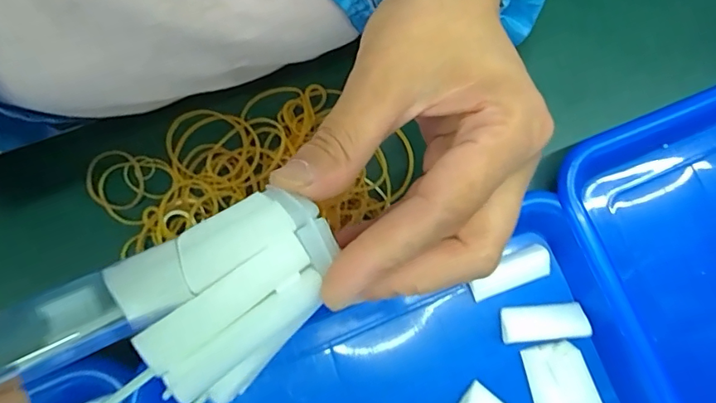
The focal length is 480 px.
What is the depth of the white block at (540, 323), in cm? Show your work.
Endpoints: (501, 327), (588, 320)
Actual size: about 4.8 cm
Apparent size = sqrt((588 - 501)^2 + (327 - 320)^2) = 87 px
Depth = focal length * actual size / apparent size = 480 * 4.8 / 87 = 26.5 cm
